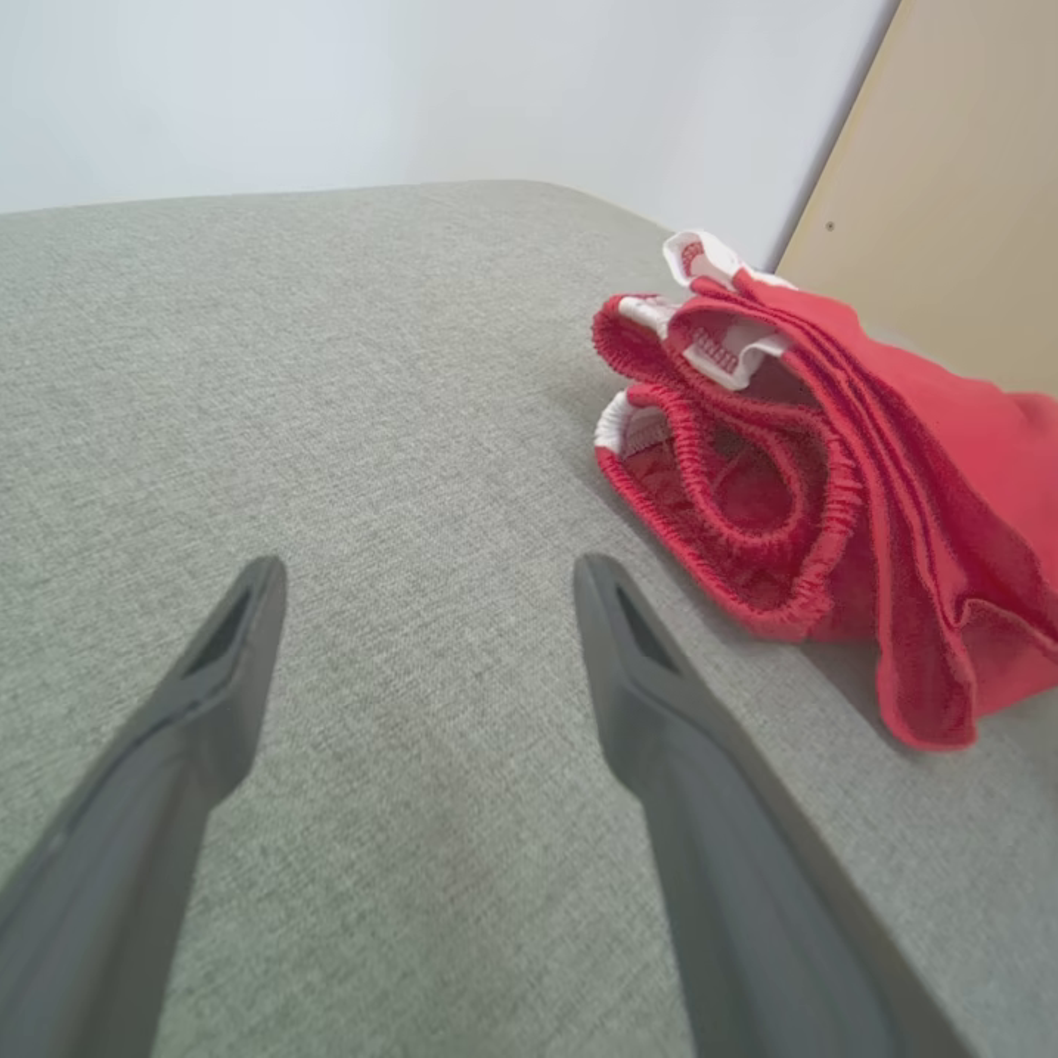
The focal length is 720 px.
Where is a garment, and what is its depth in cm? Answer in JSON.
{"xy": [865, 467], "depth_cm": 17.5}
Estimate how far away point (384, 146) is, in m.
0.653
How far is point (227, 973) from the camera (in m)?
0.116
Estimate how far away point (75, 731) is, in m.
0.135
